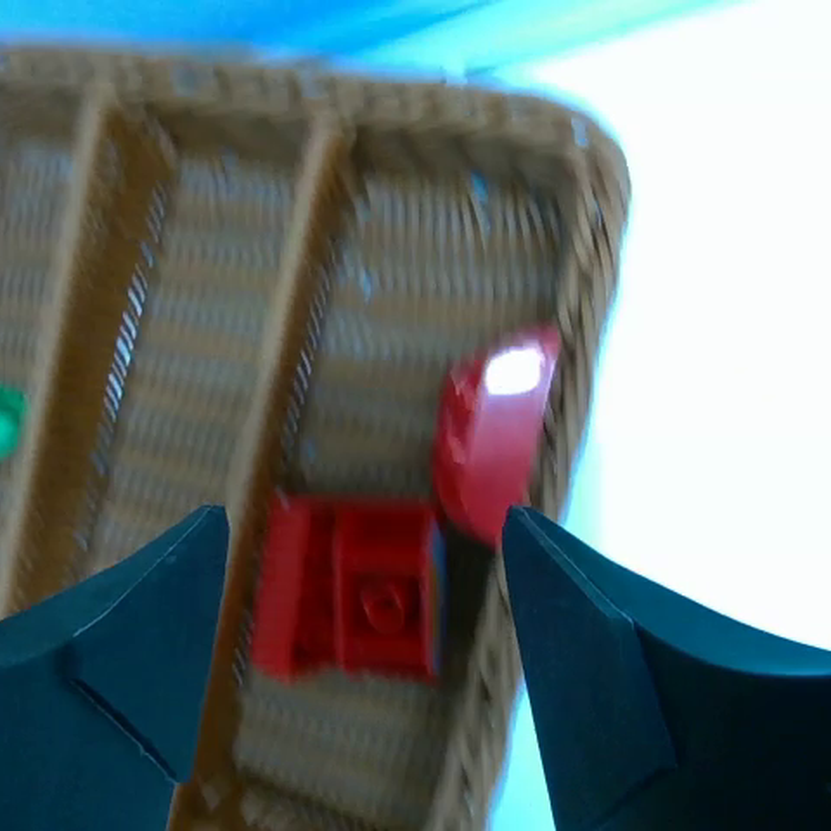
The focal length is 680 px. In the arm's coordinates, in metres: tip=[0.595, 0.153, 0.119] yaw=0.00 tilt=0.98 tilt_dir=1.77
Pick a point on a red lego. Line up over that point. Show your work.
Red lego: at (496, 393)
Spot straight below the gripper: (439, 510)
Gap right in the picture ≈ 0.023 m
Gap up in the picture ≈ 0.035 m
Picture right, in the arm's axes = (cos(yaw), sin(yaw)) = (cos(0.00), sin(0.00)) = (1.000, 0.000)
Picture up, in the arm's axes = (-sin(yaw), cos(yaw)) = (0.000, 1.000)
Move = gap right * picture right + gap up * picture up = 0.023 * (1.000, 0.000) + 0.035 * (0.000, 1.000) = (0.023, 0.035) m
New position = tip + move = (0.595, 0.153) + (0.023, 0.035) = (0.618, 0.188) m
Distance to move = sqrt(0.023^2 + 0.035^2) = 0.042 m
Lined up before the move (within 0.02 m)? 0.042 >= 0.02, so no
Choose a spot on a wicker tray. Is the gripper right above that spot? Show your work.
Wicker tray: at (231, 269)
Spot straight below the gripper: (439, 510)
Gap right in the picture ≈ -0.092 m
Gap up in the picture ≈ 0.101 m
Picture right, in the arm's axes = (cos(yaw), sin(yaw)) = (cos(0.00), sin(0.00)) = (1.000, 0.000)
Picture up, in the arm's axes = (-sin(yaw), cos(yaw)) = (0.000, 1.000)
Move = gap right * picture right + gap up * picture up = -0.092 * (1.000, 0.000) + 0.101 * (0.000, 1.000) = (-0.092, 0.101) m
New position = tip + move = (0.595, 0.153) + (-0.092, 0.101) = (0.503, 0.254) m
Distance to move = sqrt((-0.092)^2 + 0.101^2) = 0.137 m
Lined up (within 0.02 m)? 0.137 >= 0.02, so no
